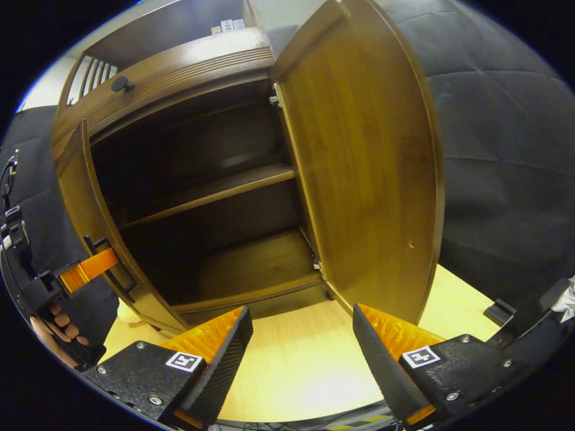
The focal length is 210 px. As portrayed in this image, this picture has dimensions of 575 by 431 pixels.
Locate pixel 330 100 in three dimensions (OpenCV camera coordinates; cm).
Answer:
(4.0, -12.6, 16.9)

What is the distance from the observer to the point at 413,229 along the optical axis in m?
0.128

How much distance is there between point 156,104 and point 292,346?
0.638 m

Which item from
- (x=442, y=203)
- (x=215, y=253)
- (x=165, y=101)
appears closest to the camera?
(x=442, y=203)

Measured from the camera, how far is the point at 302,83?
20.6 centimetres

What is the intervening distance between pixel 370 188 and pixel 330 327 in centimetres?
41.4

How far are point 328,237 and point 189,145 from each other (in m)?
0.556

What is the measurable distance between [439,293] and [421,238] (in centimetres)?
40.1

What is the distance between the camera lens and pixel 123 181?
1.798ft

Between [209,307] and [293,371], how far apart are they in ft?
0.884

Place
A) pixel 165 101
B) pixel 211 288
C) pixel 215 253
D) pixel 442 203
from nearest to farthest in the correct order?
pixel 442 203 → pixel 165 101 → pixel 211 288 → pixel 215 253

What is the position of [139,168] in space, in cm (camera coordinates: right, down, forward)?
(-51.8, -18.4, 57.6)

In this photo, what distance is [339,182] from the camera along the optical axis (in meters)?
0.224

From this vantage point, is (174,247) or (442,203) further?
(174,247)

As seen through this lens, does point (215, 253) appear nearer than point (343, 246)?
No

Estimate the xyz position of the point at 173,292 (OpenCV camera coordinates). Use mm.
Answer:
(-344, 260, 518)

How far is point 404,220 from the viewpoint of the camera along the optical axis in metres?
0.136

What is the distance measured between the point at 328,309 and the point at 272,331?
0.159m

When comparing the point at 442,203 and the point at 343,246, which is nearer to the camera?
the point at 442,203

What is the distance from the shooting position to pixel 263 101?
1.877 feet

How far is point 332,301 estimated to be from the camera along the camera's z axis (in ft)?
1.634

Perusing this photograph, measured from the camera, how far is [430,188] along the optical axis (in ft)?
0.333

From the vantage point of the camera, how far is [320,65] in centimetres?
15.3
